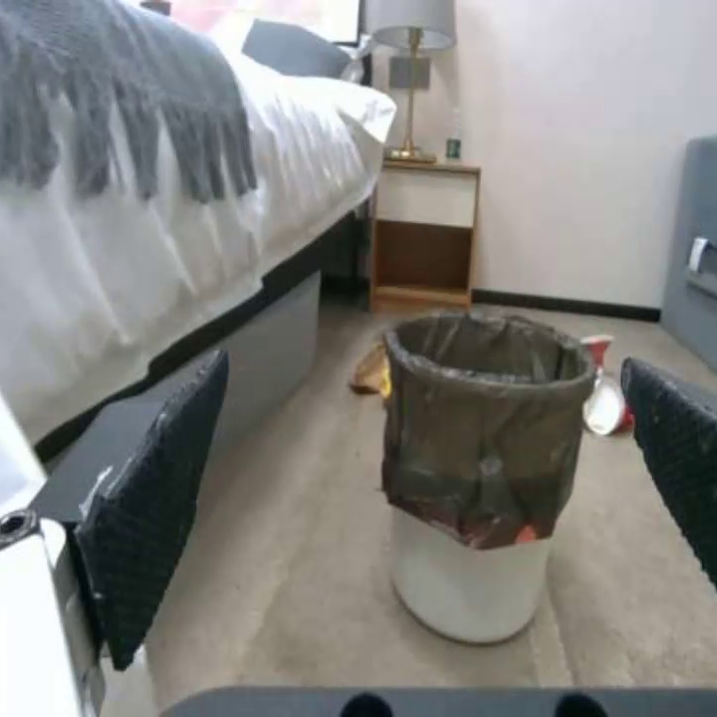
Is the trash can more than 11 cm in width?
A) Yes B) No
A
